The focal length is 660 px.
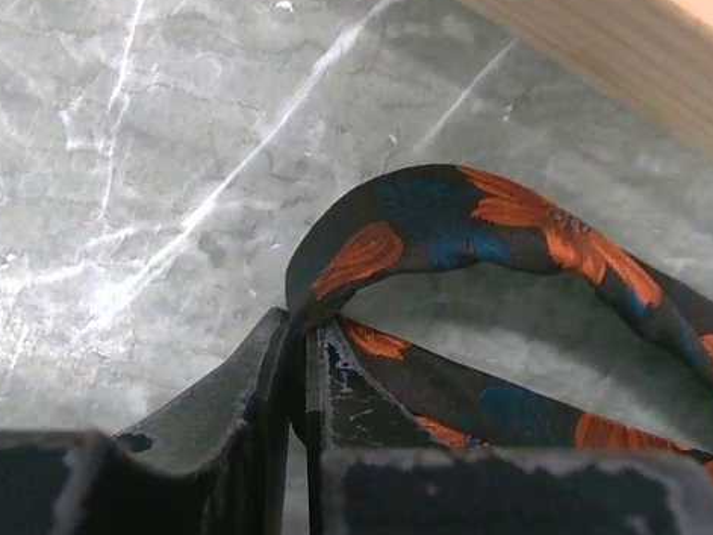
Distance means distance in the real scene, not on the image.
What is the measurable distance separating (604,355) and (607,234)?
3.1 centimetres

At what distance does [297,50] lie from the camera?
15.2cm

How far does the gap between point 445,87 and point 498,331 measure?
2.44 inches

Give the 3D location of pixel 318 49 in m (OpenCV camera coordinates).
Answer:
(-0.009, -0.052, 0.153)

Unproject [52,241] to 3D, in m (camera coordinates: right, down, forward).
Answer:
(-0.072, -0.006, 0.150)

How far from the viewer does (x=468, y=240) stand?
0.152 meters

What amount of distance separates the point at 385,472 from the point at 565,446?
0.148m

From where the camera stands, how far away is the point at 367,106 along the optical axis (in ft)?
0.513

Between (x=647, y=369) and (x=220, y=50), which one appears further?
(x=647, y=369)

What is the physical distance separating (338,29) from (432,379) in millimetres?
87

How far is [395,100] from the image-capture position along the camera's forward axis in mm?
157

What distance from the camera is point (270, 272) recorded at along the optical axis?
158 mm

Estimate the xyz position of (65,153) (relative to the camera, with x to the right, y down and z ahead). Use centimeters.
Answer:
(-6.8, -2.6, 14.8)

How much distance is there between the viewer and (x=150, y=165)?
15.1 cm

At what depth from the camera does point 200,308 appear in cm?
15.7

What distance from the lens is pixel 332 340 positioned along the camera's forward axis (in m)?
0.120

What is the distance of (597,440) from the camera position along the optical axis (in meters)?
0.171

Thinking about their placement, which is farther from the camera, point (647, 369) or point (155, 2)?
point (647, 369)

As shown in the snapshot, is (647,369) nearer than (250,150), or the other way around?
(250,150)

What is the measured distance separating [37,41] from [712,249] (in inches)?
6.87

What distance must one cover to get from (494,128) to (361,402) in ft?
0.307
